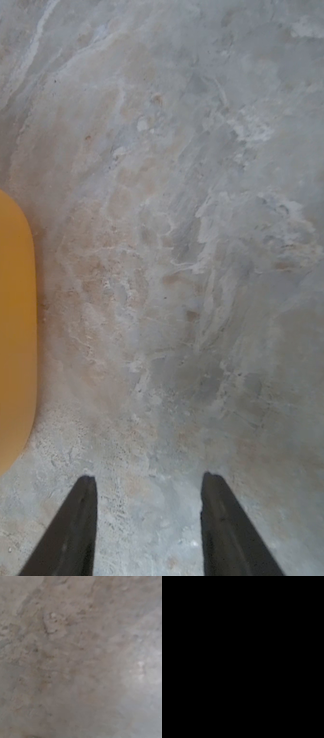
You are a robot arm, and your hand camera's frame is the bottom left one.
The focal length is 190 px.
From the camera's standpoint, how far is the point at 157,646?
0.244 ft

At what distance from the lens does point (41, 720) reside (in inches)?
3.43

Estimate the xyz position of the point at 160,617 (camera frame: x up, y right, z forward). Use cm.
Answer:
(1.2, 2.5, 7.0)

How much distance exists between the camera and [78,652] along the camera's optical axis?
7.4 cm

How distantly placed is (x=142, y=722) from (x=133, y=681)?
1.9 cm

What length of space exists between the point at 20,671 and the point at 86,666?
0.03 m

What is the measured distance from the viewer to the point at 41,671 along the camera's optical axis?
0.250ft

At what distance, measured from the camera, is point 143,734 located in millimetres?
91

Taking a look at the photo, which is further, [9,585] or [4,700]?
[4,700]

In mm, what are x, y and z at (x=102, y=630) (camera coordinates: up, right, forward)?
(9, 7, 71)

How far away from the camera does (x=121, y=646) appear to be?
0.241 ft

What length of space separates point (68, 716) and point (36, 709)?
0.01 metres

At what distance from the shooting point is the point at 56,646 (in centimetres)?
7.2

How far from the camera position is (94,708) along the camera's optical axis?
3.34 inches

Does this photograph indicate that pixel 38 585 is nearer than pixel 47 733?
Yes

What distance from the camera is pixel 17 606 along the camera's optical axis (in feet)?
0.21

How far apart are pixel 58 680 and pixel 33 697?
0.045 feet

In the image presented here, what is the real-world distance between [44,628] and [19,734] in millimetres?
51

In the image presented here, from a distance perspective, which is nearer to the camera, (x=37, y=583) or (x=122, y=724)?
(x=37, y=583)

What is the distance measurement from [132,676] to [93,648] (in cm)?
1.8

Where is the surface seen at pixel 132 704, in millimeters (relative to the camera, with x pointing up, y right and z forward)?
(-17, 19, 85)
